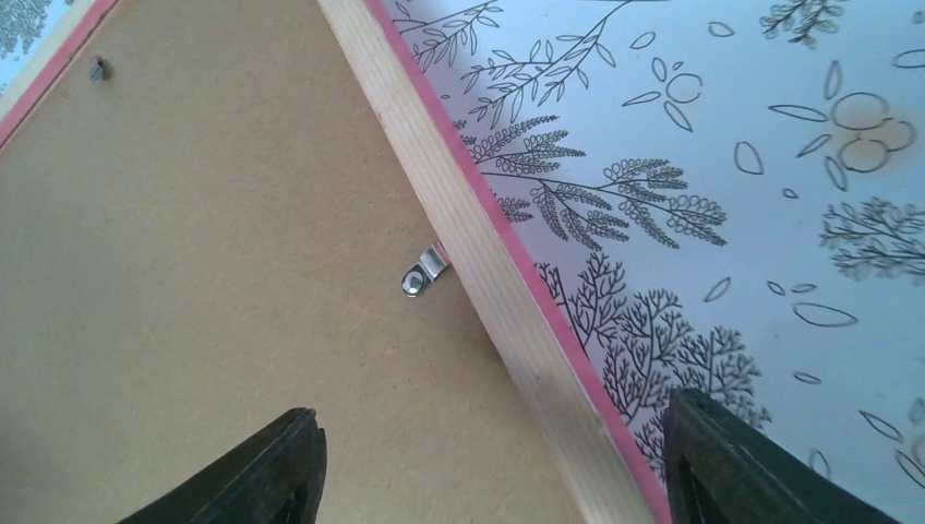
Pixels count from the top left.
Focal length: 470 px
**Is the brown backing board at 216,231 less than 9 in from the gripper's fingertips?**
yes

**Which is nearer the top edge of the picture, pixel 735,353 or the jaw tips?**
pixel 735,353

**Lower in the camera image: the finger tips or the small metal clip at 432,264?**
the finger tips

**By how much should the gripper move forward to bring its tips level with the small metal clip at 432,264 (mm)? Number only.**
52

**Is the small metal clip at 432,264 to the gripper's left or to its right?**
left

